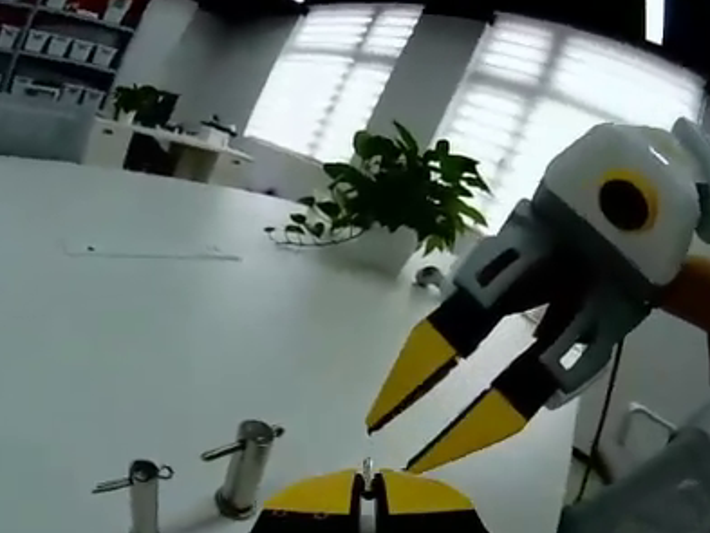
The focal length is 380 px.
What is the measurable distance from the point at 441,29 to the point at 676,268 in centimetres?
331.7

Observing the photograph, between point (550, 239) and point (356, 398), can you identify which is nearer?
point (550, 239)

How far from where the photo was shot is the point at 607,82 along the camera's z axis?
6.470 feet

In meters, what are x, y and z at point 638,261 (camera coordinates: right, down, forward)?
(0.118, -0.006, 0.128)

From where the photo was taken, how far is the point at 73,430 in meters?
0.178

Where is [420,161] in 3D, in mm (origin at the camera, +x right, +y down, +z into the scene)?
(158, -260, 909)

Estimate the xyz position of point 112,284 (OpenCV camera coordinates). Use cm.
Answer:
(-27.1, 1.4, 36.6)

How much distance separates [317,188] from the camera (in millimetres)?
3332

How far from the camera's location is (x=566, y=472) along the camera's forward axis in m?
0.354

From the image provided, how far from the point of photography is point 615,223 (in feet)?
0.424

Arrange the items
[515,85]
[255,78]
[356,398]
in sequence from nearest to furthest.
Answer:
[356,398]
[515,85]
[255,78]

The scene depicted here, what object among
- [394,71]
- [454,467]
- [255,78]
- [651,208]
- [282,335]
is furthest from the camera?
[255,78]

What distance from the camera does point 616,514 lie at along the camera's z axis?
0.727ft

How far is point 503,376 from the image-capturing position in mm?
138

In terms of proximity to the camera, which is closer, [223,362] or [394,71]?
[223,362]

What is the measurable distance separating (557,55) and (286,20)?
3.250 meters

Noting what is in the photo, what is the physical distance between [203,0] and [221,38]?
2.337 ft

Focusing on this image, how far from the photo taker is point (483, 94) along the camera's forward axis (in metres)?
2.529

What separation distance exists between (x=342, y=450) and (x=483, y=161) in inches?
101.03

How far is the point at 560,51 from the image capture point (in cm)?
216.9

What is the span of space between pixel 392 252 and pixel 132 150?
10.994 feet

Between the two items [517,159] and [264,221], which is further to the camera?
[517,159]

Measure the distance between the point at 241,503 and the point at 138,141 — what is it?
12.642 ft
